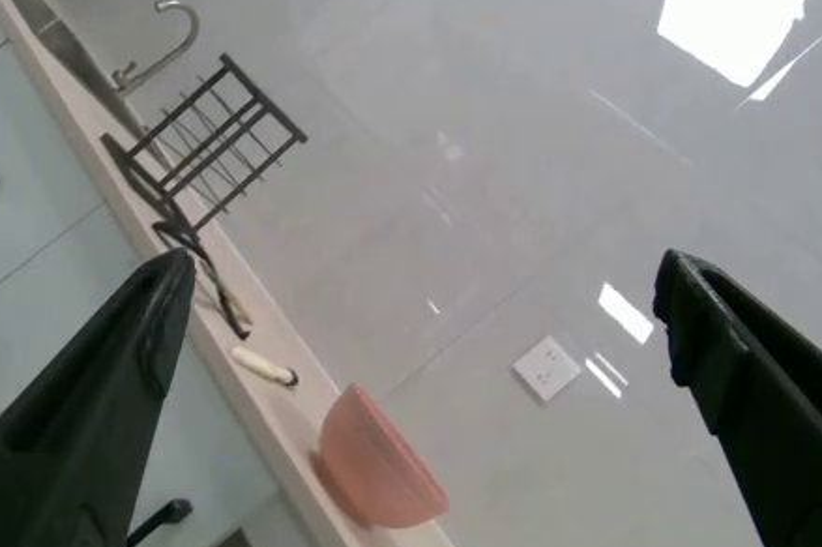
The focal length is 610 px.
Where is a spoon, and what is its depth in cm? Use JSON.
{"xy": [212, 283], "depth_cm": 68.5}
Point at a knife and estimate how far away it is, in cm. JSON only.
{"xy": [264, 368], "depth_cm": 59.9}
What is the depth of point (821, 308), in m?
1.002
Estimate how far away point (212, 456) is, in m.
0.528
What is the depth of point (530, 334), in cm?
111.8
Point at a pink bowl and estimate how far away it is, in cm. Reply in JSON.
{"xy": [381, 456], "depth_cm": 50.5}
